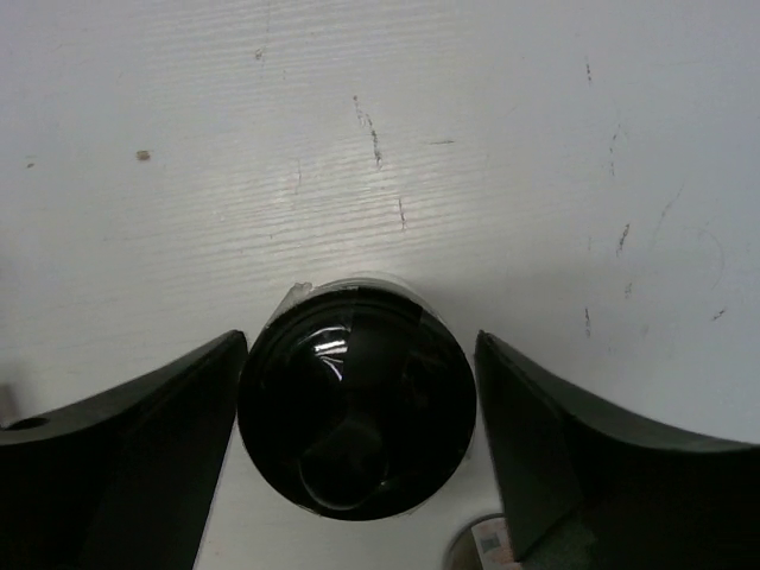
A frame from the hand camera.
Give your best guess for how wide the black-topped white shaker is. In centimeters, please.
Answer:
Around 5.8 cm.
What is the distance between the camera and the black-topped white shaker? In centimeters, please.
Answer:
Around 9.8 cm.
